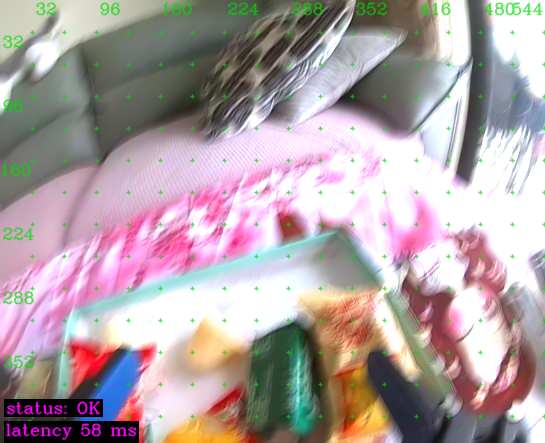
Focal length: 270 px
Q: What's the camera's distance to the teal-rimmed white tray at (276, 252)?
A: approximately 242 millimeters
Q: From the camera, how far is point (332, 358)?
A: approximately 139 millimeters
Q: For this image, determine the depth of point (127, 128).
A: approximately 789 millimeters
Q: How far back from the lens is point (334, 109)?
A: approximately 587 millimeters
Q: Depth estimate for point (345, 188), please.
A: approximately 354 millimeters
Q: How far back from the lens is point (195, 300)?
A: approximately 234 millimeters
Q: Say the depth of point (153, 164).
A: approximately 495 millimeters
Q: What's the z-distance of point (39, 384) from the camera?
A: approximately 151 millimeters
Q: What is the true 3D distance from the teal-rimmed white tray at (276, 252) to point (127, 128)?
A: approximately 810 millimeters
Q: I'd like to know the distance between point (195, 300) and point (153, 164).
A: approximately 363 millimeters
